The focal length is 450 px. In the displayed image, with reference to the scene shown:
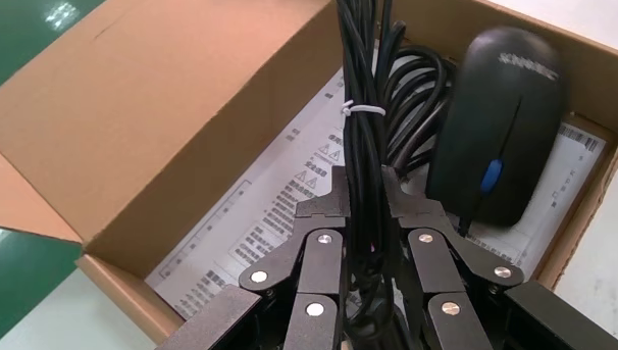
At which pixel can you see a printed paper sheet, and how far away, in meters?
(247, 219), 0.270 meters

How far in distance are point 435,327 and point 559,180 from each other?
201 mm

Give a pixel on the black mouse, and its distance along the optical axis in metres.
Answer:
(502, 121), 0.209 metres

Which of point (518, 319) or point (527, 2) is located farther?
point (527, 2)

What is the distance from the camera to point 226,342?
0.302 feet

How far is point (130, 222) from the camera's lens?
0.245 metres

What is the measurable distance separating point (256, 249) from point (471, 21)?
184 mm

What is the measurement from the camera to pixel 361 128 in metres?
0.151

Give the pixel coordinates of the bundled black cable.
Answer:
(362, 76)

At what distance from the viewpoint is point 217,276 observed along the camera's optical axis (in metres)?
0.258

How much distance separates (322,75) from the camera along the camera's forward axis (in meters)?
0.307

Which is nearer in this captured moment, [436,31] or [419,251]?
[419,251]

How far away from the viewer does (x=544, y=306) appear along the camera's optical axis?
0.304 ft

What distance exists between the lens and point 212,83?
0.273 metres

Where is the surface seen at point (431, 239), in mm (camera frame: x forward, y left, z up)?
(119, -33, -17)

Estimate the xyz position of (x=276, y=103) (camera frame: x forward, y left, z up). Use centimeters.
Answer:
(28.7, 2.0, 4.6)

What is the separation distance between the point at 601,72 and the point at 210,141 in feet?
0.717

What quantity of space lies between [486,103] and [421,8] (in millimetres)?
97

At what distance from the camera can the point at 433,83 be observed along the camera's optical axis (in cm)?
26.9

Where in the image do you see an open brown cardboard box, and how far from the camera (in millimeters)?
(125, 137), 265 millimeters

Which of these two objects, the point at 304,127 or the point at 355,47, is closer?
the point at 355,47
